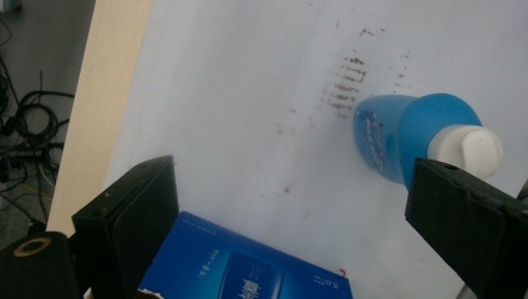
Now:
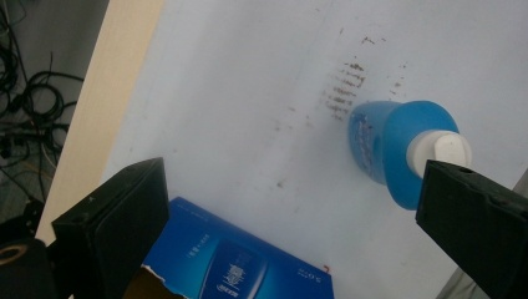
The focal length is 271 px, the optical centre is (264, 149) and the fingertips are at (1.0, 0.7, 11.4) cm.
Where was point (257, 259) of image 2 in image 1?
[270, 271]
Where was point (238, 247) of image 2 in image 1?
[250, 259]
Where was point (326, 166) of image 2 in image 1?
[334, 167]
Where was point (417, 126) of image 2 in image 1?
[437, 122]
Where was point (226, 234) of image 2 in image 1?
[236, 247]
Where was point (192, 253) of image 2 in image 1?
[202, 272]
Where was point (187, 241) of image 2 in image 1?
[196, 259]
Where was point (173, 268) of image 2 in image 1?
[185, 291]
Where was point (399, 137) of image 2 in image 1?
[418, 134]
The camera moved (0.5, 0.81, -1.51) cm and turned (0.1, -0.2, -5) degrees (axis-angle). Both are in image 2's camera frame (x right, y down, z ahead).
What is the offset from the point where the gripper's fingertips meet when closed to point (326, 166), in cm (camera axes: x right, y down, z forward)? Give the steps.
Match in image 1: (334, 167)
Lens distortion: small
Without the rotation = (334, 167) rotated by (-0.1, 0.2, 5) degrees = (333, 174)
Parallax in y = 174 - 166 = 8 px, too small to triangulate
Depth by eye ~ 35.7 cm
Right of the camera = (x - centre x) * depth / focal length = (326 - 264) * 35.7 / 271 = 8.2 cm
Down from the camera = (y - centre y) * depth / focal length = (166 - 149) * 35.7 / 271 = 2.2 cm
Offset = (right, down, depth) - fingertips = (8.2, 2.2, 35.7) - (1.0, 0.7, 11.4) = (7.2, 1.5, 24.3) cm
Would closing now pinch that exact spot? no
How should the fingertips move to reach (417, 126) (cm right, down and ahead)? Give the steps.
Match in image 1: (437, 122)
Lens distortion: small
Without the rotation = (437, 122) rotated by (-0.1, 0.2, 5) degrees = (440, 138)
Parallax in x = 440 - 417 = 23 px
Pixels from centre = 440 - 264 = 176 px
Depth = (focal length * move right - pixels from centre * move ahead) / parallax = (271 * 0.5 - 176 * (-1.51)) / 23 = (135.5 - (-265.76)) / 23 = 401.26 / 23 = 17.4 cm
Right of the camera = (x - centre x) * depth / focal length = (417 - 264) * 17.4 / 271 = 9.8 cm
Down from the camera = (y - centre y) * depth / focal length = (126 - 149) * 17.4 / 271 = -1.5 cm
Offset = (right, down, depth) - fingertips = (9.8, -1.5, 17.4) - (1.0, 0.7, 11.4) = (8.8, -2.2, 6.0) cm
Would closing now pinch that exact spot? no
